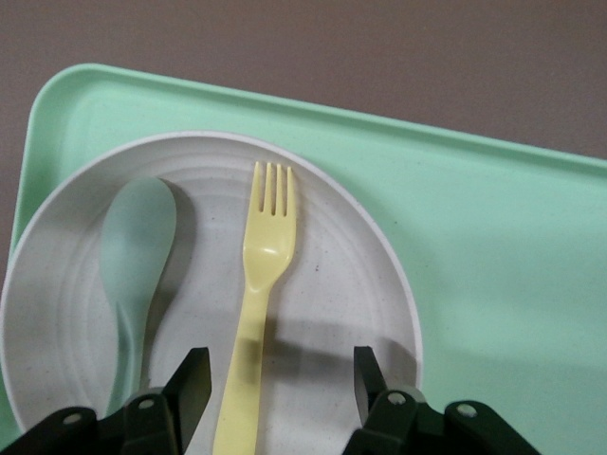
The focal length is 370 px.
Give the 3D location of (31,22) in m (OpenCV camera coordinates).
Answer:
(-0.147, -0.111, 0.196)

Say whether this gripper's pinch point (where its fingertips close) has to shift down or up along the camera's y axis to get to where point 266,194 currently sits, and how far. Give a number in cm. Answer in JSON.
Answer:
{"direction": "up", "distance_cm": 7.5}

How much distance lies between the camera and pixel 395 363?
0.542ft

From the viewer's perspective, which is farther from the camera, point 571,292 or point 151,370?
point 151,370

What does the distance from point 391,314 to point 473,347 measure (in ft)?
0.149

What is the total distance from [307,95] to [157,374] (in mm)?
163

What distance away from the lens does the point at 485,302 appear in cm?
17.2

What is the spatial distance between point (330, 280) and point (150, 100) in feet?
0.428

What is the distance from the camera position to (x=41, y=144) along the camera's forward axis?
0.189 m

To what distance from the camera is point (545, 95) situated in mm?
166

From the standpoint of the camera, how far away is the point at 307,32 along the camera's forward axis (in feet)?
0.584

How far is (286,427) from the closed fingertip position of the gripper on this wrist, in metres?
0.047

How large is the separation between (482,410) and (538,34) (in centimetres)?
16.3

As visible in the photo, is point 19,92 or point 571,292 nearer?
point 571,292

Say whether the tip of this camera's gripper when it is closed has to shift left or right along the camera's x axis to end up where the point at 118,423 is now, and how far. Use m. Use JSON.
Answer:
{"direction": "left", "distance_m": 0.046}

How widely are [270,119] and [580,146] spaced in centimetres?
14.4

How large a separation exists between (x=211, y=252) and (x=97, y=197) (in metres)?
0.060

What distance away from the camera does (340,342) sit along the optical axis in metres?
0.180

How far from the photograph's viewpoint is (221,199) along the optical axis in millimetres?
182

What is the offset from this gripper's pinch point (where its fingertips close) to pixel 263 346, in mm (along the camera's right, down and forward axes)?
(-10, -1, 19)

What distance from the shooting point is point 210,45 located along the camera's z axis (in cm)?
18.4

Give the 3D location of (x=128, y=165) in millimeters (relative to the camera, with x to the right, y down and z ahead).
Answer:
(-82, -29, 168)

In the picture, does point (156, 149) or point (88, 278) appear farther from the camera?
point (88, 278)

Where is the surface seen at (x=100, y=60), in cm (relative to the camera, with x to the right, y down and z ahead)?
(-10.9, -9.0, 19.3)

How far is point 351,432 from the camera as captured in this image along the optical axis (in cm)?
18.0
